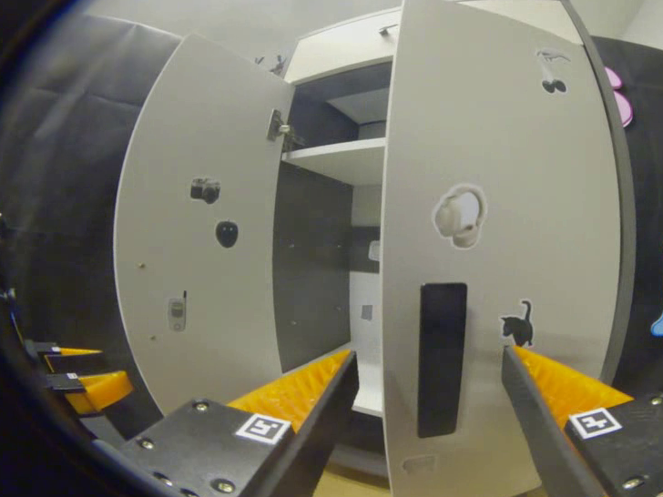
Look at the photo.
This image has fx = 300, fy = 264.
**Which is closer: the point at (217, 199), the point at (605, 245)?**
the point at (605, 245)

**The point at (220, 204) or the point at (576, 355), which one's closer?**
the point at (576, 355)

**What is the direct line distance between the point at (659, 197) and the point at (554, 153) in cm?**
51.2 centimetres

**Of the point at (283, 321) and the point at (554, 153), which one is farther from the camera?**
the point at (283, 321)

**Report the point-to-point distance between the point at (217, 199) and the point at (220, 204). (Unit: cm)**
0.9 centimetres

**The point at (659, 197) is how far from the camera in cm?**
30.9 centimetres

